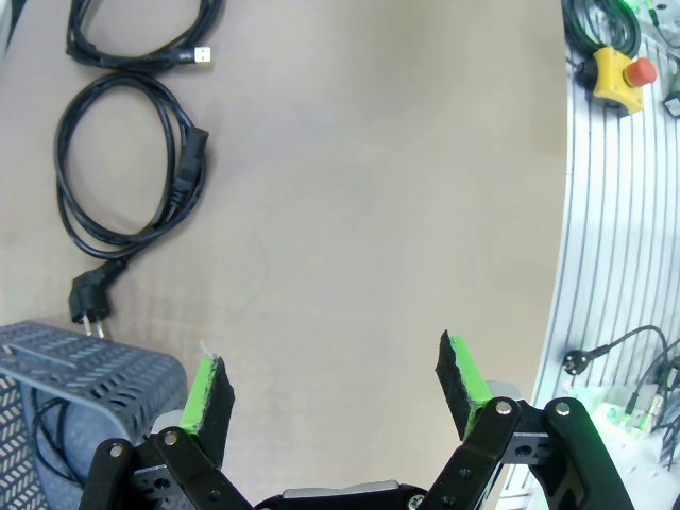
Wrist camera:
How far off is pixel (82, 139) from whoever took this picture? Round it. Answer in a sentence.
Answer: From the viewpoint of this photo, pixel (82, 139) is 11 in away.
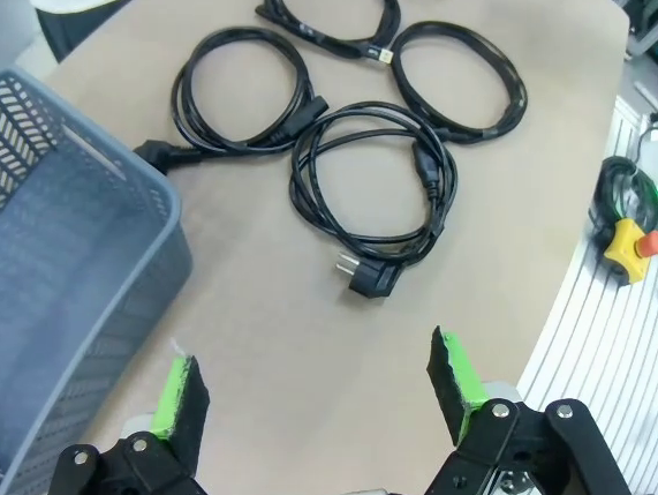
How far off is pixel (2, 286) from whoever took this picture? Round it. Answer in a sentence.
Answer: From the viewpoint of this photo, pixel (2, 286) is 12 in away.
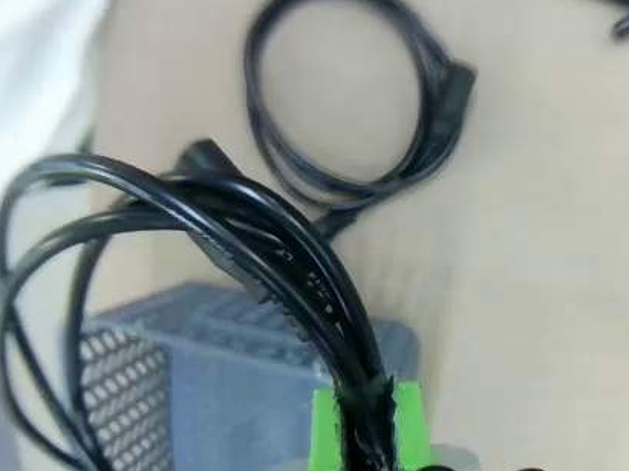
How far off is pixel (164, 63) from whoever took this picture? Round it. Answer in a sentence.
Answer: From the viewpoint of this photo, pixel (164, 63) is 16 in away.
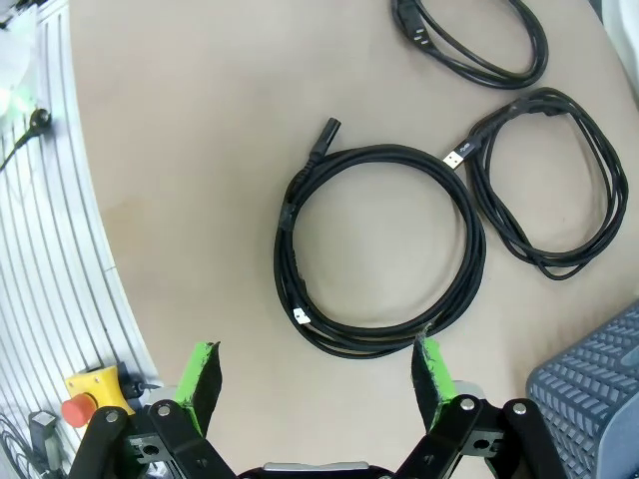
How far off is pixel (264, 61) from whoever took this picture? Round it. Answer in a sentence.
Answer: From the viewpoint of this photo, pixel (264, 61) is 11 in away.
